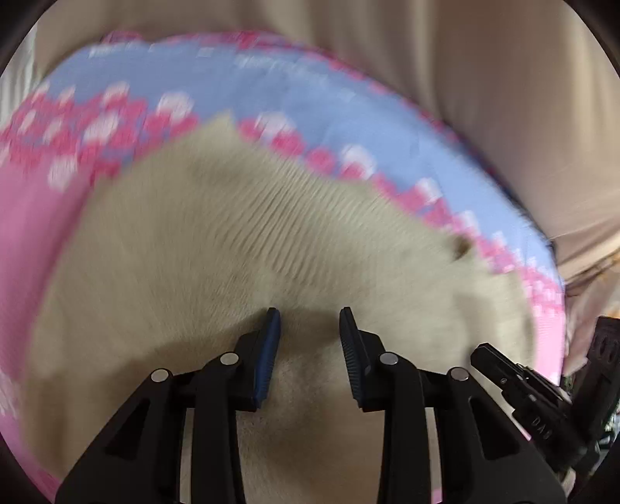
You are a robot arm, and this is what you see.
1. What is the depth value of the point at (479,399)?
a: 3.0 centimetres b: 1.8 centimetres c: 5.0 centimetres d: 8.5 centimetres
c
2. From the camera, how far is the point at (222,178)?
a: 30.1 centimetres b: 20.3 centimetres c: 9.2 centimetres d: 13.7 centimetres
d
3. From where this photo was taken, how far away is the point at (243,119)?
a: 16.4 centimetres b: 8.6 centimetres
a
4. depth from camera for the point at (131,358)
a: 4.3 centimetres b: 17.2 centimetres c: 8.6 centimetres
c
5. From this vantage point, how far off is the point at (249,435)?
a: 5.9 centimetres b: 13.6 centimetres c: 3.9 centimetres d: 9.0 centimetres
d
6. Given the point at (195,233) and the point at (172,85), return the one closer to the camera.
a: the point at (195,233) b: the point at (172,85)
a
